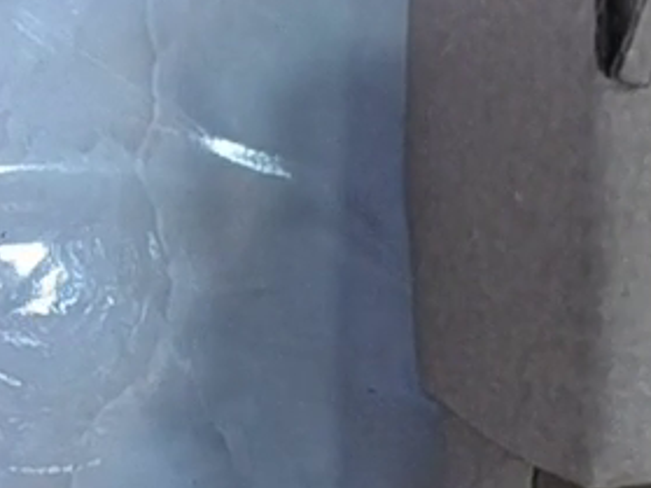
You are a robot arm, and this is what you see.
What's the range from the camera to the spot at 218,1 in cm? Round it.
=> Estimated at 12 centimeters.
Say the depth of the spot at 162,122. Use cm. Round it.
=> Roughly 12 centimeters from the viewpoint.
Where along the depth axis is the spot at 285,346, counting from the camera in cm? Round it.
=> Roughly 12 centimeters from the viewpoint.
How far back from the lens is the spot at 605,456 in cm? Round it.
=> It's about 6 centimeters away.
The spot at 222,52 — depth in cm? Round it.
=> 12 centimeters or so.
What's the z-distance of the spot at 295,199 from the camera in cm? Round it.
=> 12 centimeters from the camera.
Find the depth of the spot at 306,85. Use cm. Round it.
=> Approximately 12 centimeters.
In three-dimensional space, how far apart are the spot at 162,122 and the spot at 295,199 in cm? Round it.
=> roughly 2 centimeters
